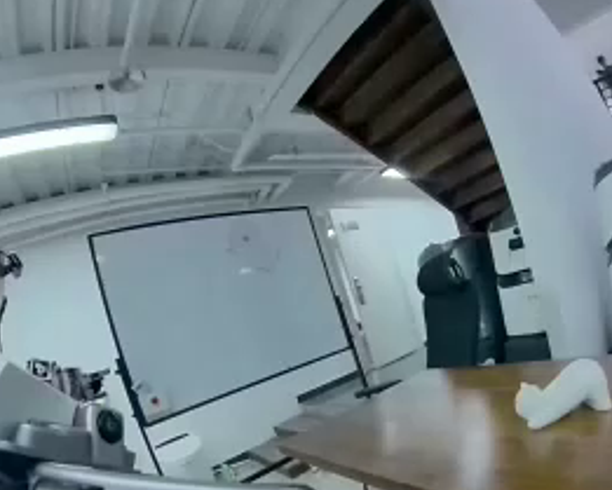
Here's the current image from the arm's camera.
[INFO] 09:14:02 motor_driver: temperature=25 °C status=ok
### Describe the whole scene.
The view is tilted and shows a white room with exposed ceiling beams, a lit ceiling light and a large black-framed whiteboard. A wooden table with a white, curved object on it is at the lower right, with a black high-backed chair behind it. Dark wooden stairs are seen from below at the top, and some grey and metallic equipment is at the lower left.

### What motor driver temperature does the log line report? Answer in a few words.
25 °C

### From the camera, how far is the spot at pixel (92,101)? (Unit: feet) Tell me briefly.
The spot at pixel (92,101) sits about 8.0 feet away.

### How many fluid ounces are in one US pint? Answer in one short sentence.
There are 16 fluid ounces in one US pint.

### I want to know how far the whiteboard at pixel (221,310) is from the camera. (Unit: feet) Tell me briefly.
The camera is 4.8 feet from the whiteboard at pixel (221,310).

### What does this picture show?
It shows a tilted view of a white workspace with a whiteboard, a wooden table, a black chair and the underside of a dark staircase.

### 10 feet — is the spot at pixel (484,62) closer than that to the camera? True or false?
True.

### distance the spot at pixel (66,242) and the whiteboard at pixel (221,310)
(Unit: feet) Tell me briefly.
8.5 feet

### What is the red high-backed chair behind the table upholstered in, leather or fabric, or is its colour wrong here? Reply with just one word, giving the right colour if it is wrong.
Black

